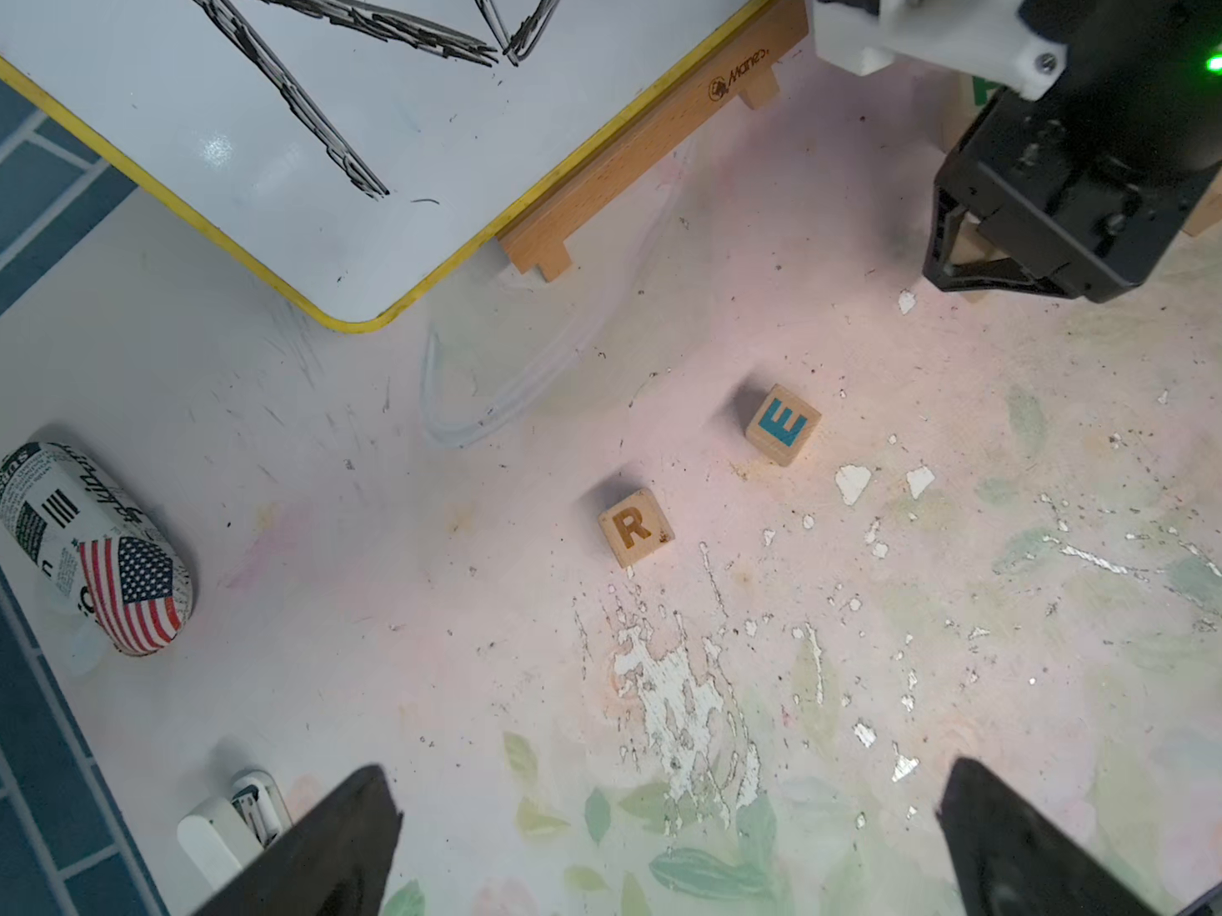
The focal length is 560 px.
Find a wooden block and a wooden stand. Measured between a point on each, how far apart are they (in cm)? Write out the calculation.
Wooden block: pixel (637, 528), depth ≈ 29.5 cm
Wooden stand: pixel (731, 73), depth ≈ 28.4 cm
Offset across the image ≈ 22.3 cm
Depth offset = 29.5 - 28.4 = 1.1 cm
Straight-line distance = sqrt(offset across the image^2 + depth offset^2) = sqrt(22.3^2 + 1.1^2) = 22.3 cm
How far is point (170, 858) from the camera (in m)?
0.350
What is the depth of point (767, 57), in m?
0.287
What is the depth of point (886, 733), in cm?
29.6
